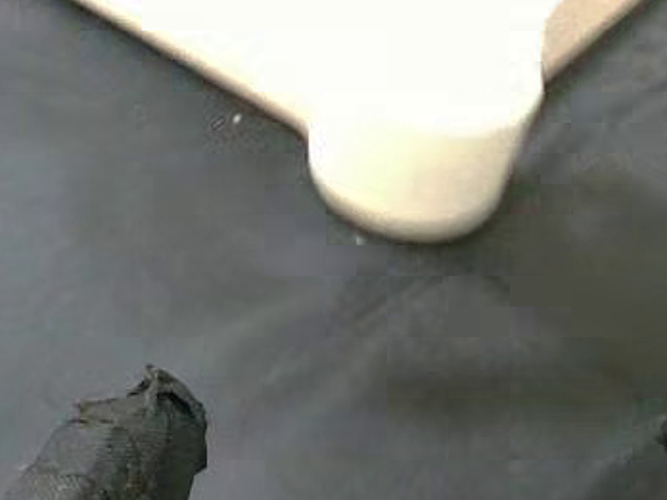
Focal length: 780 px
I'm trying to tell which is farther from the camera, the spot at pixel (455, 202) or the spot at pixel (363, 407). the spot at pixel (455, 202)
What is the distance between the camera and the spot at pixel (290, 330)? roughly 19.5 cm
What's the camera's distance to the spot at pixel (60, 142)? roughly 23.6 cm
Work out whether the spot at pixel (654, 326) or the spot at pixel (307, 163) is the more distant one. the spot at pixel (307, 163)
How far is the spot at pixel (307, 135) from where the picture was taken? roughly 24.3 cm
Compute the norm of the vector from the spot at pixel (307, 163) to the spot at pixel (60, 142). roughly 7.2 cm
